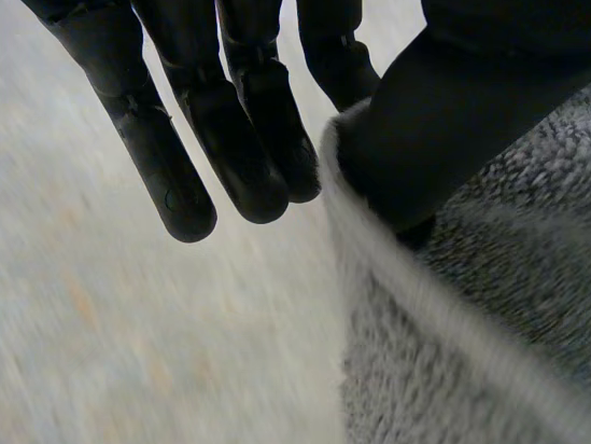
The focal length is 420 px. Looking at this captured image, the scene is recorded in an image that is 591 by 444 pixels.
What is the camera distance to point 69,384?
60.2 centimetres

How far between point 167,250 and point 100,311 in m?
0.132

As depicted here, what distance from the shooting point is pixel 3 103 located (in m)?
0.760

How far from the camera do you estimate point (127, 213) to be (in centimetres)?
69.9

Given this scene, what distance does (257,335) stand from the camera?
2.092ft

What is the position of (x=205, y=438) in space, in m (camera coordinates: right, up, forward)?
(-0.125, -0.300, 0.583)

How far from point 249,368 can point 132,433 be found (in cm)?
17.8

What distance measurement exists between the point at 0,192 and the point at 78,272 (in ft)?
0.648

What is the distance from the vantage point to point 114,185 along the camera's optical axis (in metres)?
0.715

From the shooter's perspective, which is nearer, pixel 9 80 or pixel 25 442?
pixel 25 442

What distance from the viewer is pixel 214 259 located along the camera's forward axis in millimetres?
678

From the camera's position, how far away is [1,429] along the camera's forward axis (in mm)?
579

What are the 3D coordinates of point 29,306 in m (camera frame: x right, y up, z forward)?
(-0.397, -0.126, 0.639)

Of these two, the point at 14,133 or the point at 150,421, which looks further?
the point at 14,133

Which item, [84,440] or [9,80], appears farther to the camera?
[9,80]

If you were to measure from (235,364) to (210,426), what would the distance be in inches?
3.45

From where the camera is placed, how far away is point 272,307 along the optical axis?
0.654 meters

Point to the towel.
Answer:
(504, 322)
